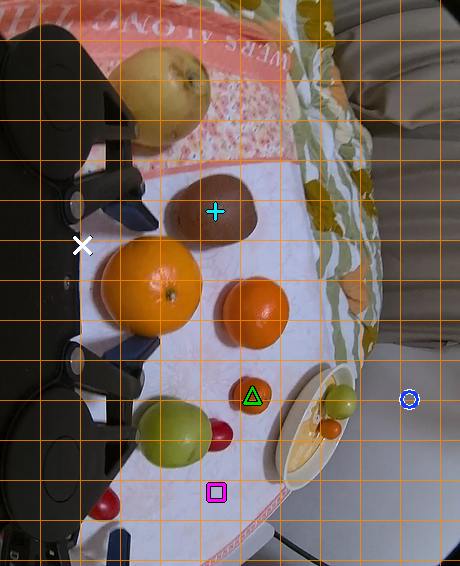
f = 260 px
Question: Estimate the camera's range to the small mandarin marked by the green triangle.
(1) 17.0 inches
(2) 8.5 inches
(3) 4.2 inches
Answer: 2

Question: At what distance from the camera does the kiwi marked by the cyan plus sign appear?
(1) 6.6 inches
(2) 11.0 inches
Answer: 1

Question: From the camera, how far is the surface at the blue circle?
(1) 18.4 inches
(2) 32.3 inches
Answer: 2

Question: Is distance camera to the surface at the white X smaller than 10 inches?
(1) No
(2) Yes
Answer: 2

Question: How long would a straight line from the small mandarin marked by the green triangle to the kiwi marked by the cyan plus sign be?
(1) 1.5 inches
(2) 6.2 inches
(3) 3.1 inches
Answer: 2

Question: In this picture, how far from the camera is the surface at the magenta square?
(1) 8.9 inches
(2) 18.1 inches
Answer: 1

